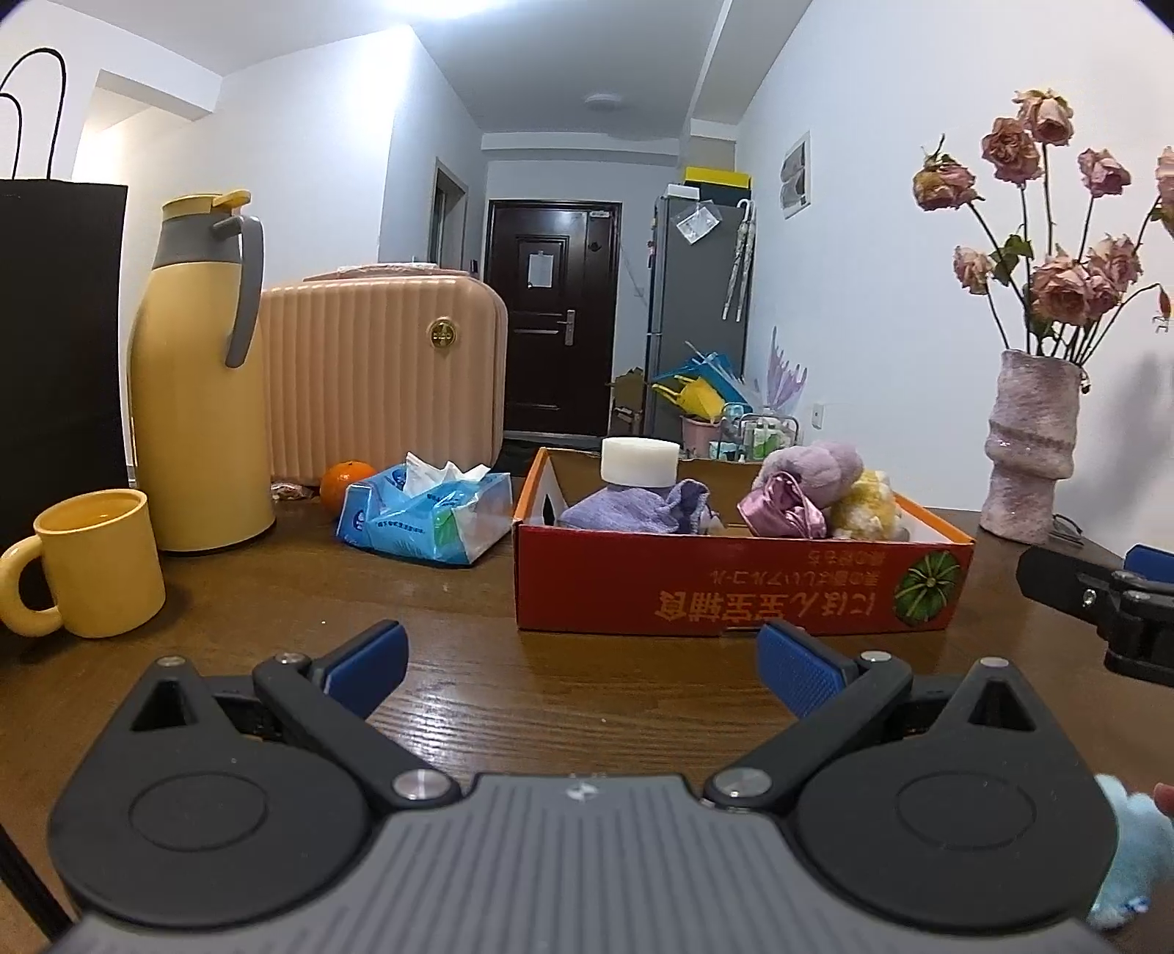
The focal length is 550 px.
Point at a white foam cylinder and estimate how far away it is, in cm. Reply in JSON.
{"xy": [633, 461], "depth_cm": 40.7}
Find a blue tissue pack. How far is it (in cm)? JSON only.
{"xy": [450, 525], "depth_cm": 41.5}
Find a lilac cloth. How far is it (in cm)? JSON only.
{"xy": [679, 508], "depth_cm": 36.7}
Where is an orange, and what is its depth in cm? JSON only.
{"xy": [332, 505], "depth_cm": 48.6}
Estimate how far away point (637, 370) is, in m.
4.419
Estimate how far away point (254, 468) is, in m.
0.424
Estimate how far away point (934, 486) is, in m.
1.101
